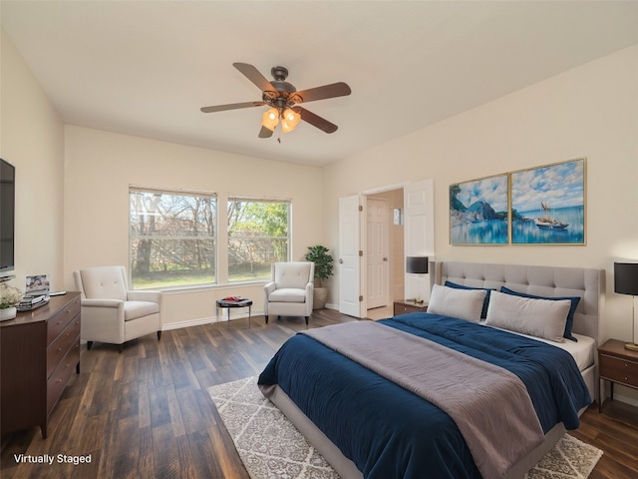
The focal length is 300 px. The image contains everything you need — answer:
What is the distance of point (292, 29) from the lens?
2.20m

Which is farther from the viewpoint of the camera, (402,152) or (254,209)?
(254,209)

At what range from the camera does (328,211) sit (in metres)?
6.14

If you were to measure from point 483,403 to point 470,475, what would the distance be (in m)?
0.32

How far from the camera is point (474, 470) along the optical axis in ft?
4.42

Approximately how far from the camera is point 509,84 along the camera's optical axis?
300cm

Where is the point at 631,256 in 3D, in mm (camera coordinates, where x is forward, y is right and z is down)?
(2432, 2573, 144)

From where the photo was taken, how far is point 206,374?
3041 mm

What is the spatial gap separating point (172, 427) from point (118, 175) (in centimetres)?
369

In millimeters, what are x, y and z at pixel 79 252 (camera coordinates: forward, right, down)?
(4086, -3317, 186)

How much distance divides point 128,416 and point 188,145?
12.8 ft

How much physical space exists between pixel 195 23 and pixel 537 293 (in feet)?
12.3

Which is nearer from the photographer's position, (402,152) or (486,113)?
(486,113)

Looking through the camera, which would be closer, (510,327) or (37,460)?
(37,460)

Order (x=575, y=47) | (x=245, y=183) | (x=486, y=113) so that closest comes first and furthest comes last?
(x=575, y=47) < (x=486, y=113) < (x=245, y=183)

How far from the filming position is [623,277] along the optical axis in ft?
7.38

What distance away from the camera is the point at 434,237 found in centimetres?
400

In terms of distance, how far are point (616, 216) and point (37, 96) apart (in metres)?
5.50

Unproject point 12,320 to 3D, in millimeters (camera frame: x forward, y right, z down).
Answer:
(1933, -2006, 532)

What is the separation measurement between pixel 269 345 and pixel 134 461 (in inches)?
83.1

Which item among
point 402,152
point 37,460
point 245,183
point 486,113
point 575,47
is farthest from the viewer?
point 245,183

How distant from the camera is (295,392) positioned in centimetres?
213

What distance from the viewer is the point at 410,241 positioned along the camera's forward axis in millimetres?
4316
